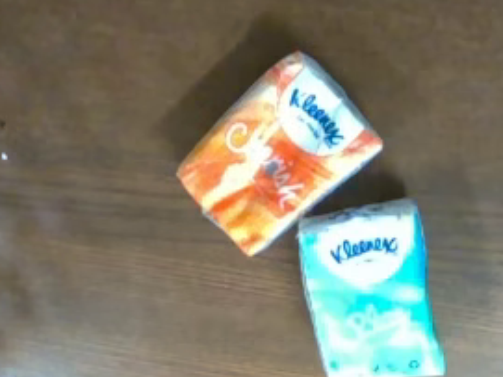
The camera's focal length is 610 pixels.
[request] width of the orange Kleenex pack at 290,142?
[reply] Probably around 5.3 centimeters.
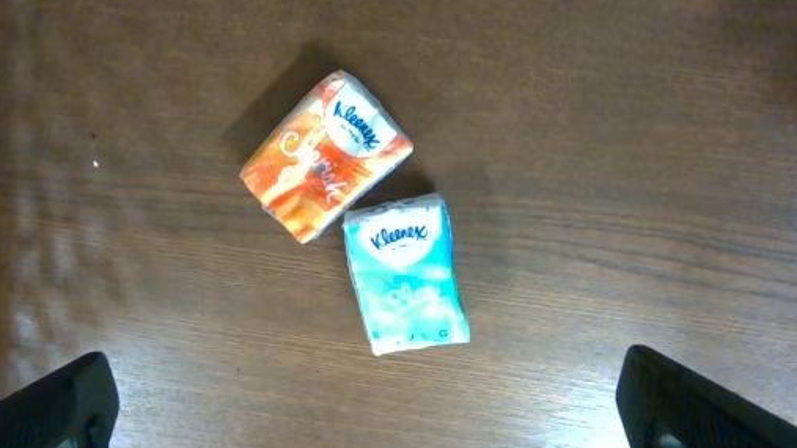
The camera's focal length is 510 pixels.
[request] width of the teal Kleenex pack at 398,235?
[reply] Probably around 5.0 centimeters.
